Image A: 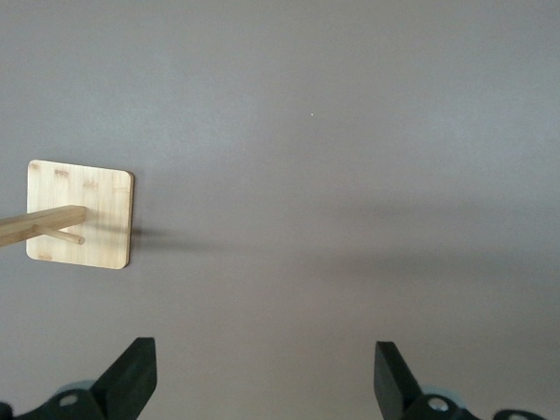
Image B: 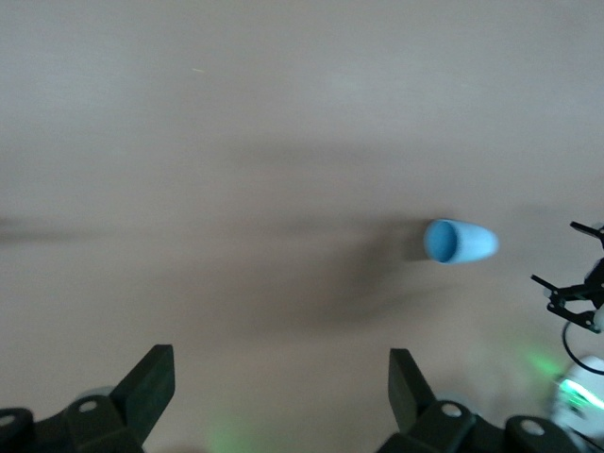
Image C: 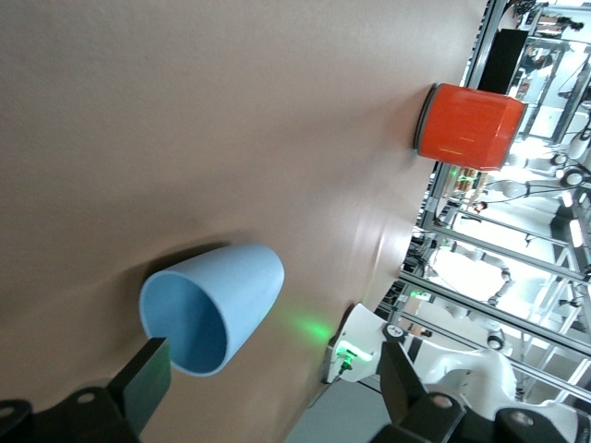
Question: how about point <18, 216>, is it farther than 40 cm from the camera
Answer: no

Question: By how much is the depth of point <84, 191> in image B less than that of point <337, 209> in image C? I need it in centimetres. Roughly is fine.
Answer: 9 cm

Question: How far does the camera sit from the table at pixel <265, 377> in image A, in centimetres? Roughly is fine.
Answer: 64 cm

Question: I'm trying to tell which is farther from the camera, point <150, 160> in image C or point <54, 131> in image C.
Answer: point <150, 160> in image C

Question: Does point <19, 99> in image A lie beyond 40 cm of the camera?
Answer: yes

